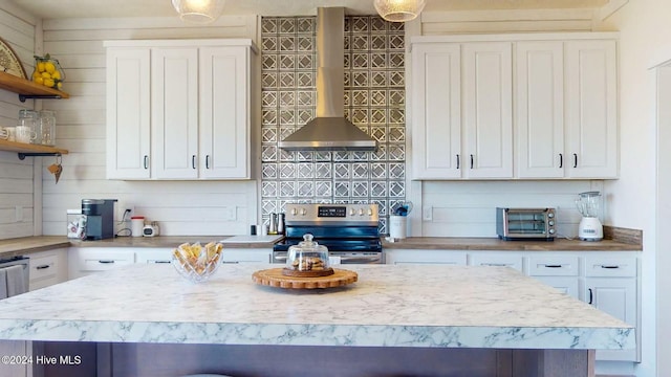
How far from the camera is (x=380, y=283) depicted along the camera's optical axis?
1677 millimetres

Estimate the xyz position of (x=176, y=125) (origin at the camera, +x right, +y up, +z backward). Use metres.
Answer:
(-1.31, 0.52, -3.54)

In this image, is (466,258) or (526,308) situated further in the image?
(466,258)

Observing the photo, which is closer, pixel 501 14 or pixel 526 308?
pixel 526 308

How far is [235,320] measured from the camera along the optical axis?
1.17 metres

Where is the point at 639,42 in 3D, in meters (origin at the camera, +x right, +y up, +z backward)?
(2.20, 1.06, -3.10)

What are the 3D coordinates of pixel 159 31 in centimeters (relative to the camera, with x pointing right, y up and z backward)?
(-159, 142, -387)

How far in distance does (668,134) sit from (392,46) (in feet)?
7.02

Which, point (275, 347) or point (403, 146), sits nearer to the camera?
point (275, 347)

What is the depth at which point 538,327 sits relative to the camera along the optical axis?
1124mm

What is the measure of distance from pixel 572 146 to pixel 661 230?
86 cm

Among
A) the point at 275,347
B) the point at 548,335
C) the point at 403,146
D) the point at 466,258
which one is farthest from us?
the point at 403,146

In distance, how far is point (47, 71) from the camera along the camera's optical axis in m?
3.63

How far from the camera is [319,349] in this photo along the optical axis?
147 cm

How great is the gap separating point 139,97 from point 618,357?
13.6 feet

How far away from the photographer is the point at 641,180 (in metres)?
3.05

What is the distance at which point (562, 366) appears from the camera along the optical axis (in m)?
1.21

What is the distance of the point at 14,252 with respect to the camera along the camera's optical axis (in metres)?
2.81

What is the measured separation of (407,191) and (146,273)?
2404 mm

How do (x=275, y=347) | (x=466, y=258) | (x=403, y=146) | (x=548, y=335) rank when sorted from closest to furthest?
(x=548, y=335) → (x=275, y=347) → (x=466, y=258) → (x=403, y=146)

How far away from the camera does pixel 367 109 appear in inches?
149

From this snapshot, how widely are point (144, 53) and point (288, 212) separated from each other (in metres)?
1.78

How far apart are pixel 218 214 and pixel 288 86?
1.31 meters
